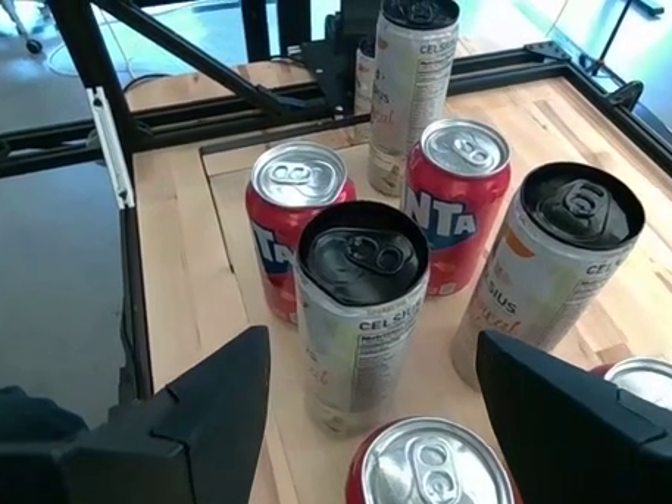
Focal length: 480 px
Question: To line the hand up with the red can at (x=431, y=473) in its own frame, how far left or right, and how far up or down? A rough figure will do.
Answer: Shift 1 in to the right and 3 in down.

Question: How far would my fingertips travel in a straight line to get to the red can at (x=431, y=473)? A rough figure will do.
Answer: It's 4 in.

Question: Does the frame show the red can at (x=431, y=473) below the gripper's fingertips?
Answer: Yes.

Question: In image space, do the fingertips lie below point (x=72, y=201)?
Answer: Yes.

